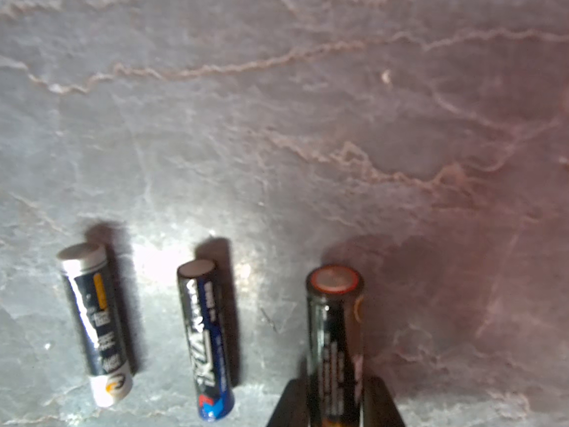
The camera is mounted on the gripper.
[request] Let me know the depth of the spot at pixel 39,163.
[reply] around 8.9 cm
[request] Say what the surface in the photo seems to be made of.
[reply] Marble or similar stone
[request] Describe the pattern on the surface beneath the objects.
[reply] Irregular pale, brownish veins
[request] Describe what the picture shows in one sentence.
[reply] Three cylindrical batteries lie on a grey veined surface, with the dark tips of a gripper around the one on the right.
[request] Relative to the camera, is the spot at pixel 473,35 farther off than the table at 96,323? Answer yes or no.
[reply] no
